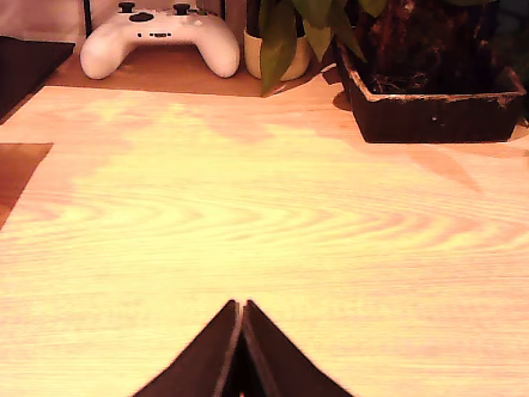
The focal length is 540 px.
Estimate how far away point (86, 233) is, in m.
0.356
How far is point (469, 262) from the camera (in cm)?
33.0
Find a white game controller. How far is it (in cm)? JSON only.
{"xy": [183, 25], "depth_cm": 55.9}
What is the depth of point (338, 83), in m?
0.547
